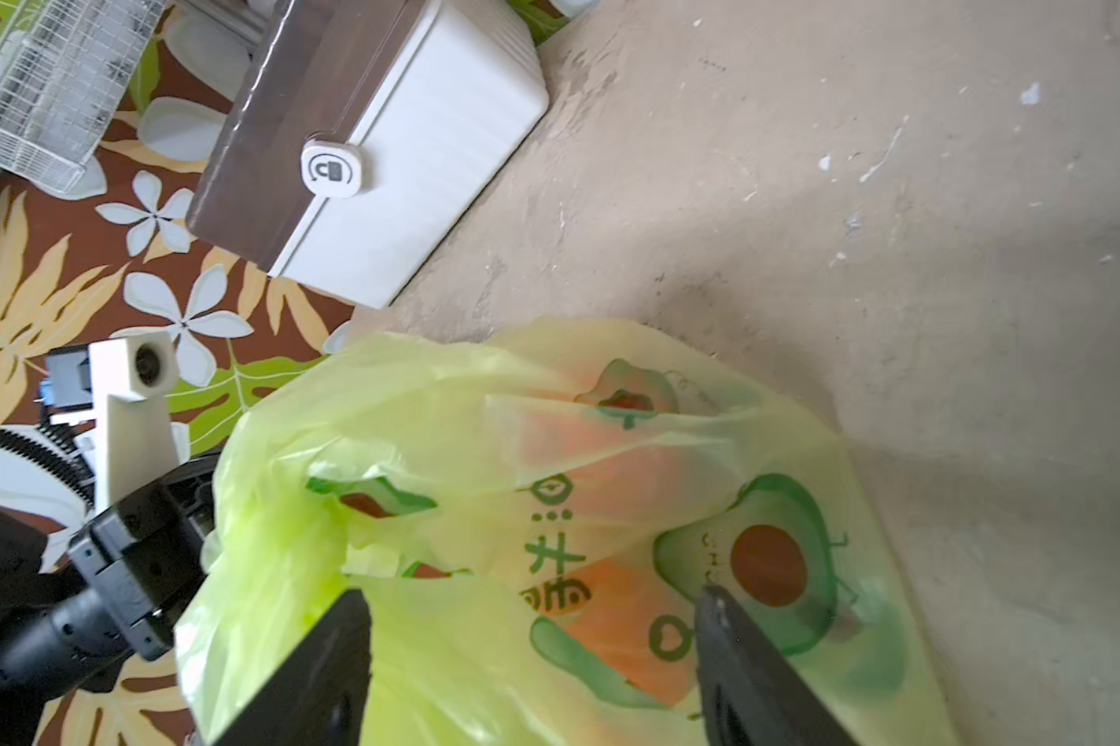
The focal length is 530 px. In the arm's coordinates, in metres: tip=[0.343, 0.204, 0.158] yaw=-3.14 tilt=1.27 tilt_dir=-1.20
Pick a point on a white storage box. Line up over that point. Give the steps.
White storage box: pixel (392, 99)
Going straight down, the gripper lands at: (844, 670)
Error right in the image ~ -0.185 m
Error up in the image ~ 0.377 m
Image right, in the arm's axes = (cos(yaw), sin(yaw)) = (cos(-3.14), sin(-3.14)) = (-1.000, -0.002)
Image up, in the arm's axes = (-sin(yaw), cos(yaw)) = (0.002, -1.000)
Move = error right * image right + error up * image up = -0.185 * (-1.000, -0.002) + 0.377 * (0.002, -1.000) = (0.186, -0.377) m
Goal = tip + move = (0.343, 0.204) + (0.186, -0.377) = (0.529, -0.173) m
Distance to move = sqrt(0.186**2 + (-0.377)**2) = 0.420 m
Lined up already (within 0.02 m)? 0.420 >= 0.02, so no
